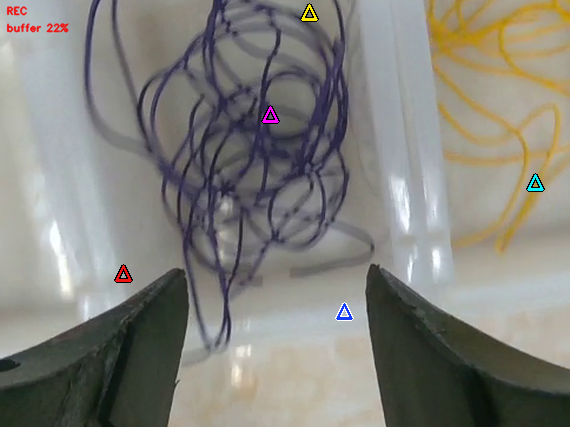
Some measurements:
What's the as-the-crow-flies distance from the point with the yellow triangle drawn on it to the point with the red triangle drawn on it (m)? 0.14
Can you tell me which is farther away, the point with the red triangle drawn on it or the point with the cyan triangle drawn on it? point with the cyan triangle drawn on it
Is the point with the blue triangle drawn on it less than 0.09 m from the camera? nope
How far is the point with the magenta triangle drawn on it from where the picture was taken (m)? 0.22
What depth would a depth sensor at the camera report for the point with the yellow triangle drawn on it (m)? 0.22
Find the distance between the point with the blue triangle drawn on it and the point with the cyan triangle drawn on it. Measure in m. 0.12
